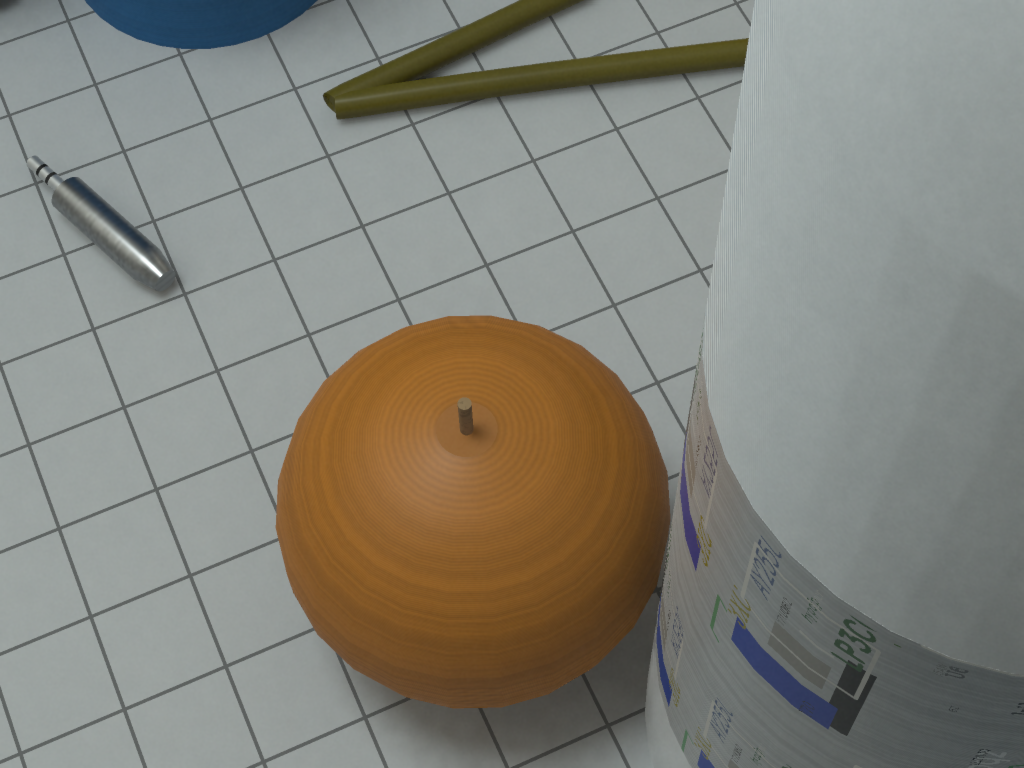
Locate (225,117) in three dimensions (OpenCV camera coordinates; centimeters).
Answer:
(-7.2, -6.7, 44.8)

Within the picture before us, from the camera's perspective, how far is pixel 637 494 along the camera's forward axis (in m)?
0.334

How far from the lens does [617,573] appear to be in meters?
0.331

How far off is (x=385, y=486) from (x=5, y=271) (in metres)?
0.151

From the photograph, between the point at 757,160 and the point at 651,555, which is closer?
the point at 757,160

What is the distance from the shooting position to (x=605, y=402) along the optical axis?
338mm

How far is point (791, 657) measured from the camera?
9.71 inches

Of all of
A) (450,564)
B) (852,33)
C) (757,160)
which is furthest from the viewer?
(450,564)

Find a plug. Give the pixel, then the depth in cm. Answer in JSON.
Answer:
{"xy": [106, 228], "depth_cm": 42.2}

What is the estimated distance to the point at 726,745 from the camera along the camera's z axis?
29.8 centimetres

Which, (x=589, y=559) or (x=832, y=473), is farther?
(x=589, y=559)

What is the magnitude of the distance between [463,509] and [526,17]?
0.178 meters

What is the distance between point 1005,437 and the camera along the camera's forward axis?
17.0cm

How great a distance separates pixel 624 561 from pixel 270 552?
0.314 feet

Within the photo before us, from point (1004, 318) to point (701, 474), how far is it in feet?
0.317

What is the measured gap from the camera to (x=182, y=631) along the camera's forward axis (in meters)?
0.384

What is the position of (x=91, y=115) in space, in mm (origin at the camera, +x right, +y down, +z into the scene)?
(-106, -68, 449)

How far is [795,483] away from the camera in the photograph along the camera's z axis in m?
0.209
